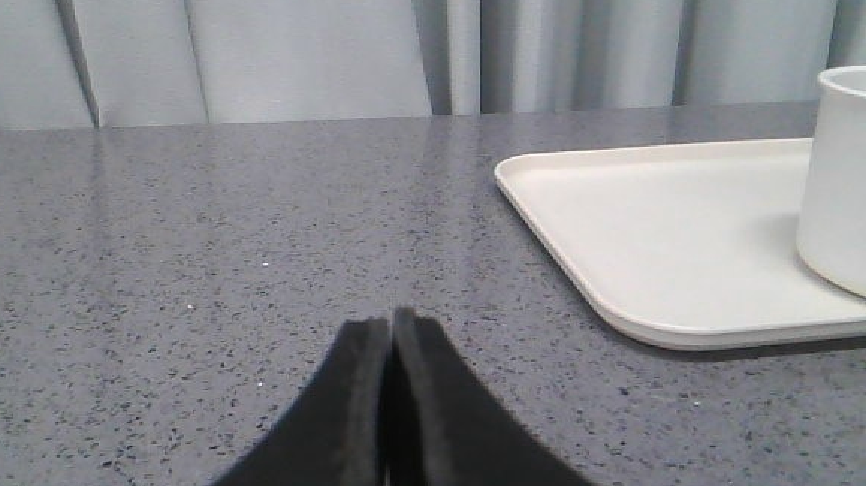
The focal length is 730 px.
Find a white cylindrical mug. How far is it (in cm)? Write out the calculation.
Location: (830, 237)
Edge pixels: (831, 69), (831, 280)
Apparent size = 280 - 69 = 211 px
Actual size ≈ 9.4 cm
Distance from the camera = focal length · actual size / apparent size = 730 · 9.4 / 211 = 32.5 cm
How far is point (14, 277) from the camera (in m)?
0.352
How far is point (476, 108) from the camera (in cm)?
62.7
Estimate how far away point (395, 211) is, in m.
0.420
